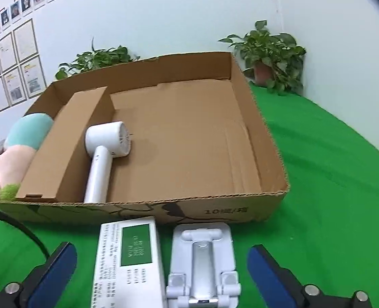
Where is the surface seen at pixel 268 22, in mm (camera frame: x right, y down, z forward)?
(475, -759, 952)

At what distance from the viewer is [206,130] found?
34.5cm

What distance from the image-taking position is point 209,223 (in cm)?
21.9

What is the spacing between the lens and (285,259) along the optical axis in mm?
190

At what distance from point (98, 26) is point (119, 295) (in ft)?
4.482

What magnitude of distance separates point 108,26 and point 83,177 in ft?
3.806

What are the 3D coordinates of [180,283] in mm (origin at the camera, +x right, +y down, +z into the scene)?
(-5, 113, 156)

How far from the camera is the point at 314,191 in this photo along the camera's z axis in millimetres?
283

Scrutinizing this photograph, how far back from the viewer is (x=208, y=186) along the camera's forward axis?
0.894 ft

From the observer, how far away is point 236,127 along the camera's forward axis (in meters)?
0.348

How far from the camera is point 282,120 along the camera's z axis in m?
0.555

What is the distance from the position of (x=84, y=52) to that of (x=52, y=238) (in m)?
1.264

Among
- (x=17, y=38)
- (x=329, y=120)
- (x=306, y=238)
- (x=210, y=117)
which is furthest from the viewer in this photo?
(x=17, y=38)

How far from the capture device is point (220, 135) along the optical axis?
335mm

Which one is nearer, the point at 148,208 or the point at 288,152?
the point at 148,208

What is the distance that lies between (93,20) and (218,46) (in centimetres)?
77.0

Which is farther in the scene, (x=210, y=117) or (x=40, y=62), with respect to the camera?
(x=40, y=62)

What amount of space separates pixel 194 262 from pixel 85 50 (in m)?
1.368

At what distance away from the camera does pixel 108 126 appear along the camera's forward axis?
0.291 metres

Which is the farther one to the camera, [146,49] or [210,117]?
[146,49]

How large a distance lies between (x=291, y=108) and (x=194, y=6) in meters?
0.788

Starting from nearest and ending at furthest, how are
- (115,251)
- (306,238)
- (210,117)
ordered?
(115,251) → (306,238) → (210,117)

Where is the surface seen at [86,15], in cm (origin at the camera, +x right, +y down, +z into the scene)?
(-59.2, -90.6, 97.3)
